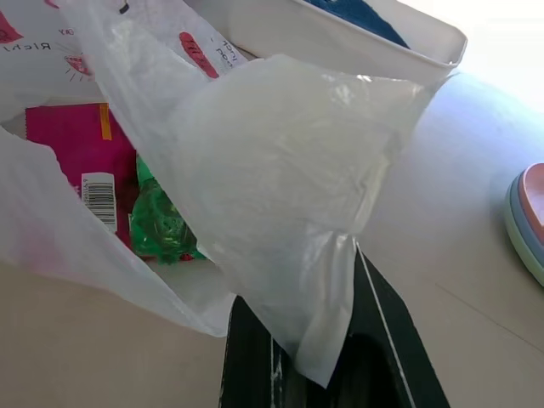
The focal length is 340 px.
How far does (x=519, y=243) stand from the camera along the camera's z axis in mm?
292

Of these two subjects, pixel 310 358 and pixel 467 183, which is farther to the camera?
pixel 467 183

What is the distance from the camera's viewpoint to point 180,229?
184 mm

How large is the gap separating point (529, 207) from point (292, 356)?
320mm

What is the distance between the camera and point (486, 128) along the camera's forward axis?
41.6 cm

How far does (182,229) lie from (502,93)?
52.1 cm

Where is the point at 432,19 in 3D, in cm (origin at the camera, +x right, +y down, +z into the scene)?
(17.6, -19.4, 35.1)

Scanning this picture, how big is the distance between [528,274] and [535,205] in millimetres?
78

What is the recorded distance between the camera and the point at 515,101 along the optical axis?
1.555 ft

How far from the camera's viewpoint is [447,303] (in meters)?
0.254

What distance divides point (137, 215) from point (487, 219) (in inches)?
12.33

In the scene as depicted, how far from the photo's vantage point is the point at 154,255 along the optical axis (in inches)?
7.32

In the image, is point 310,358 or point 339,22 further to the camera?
point 339,22

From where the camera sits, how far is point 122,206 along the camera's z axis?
0.201m

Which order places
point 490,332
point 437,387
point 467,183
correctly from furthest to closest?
1. point 467,183
2. point 490,332
3. point 437,387

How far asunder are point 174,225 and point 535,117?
521mm

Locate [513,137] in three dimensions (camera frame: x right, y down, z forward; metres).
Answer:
(0.313, -0.083, 0.418)

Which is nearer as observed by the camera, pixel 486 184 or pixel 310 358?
pixel 310 358

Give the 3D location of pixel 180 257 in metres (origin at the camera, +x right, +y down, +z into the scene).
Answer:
(-0.051, 0.032, 0.197)

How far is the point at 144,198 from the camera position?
18.7cm

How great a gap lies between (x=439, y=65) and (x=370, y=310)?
30.7 centimetres

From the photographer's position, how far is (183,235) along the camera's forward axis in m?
0.186

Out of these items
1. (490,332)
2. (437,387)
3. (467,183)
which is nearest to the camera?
(437,387)
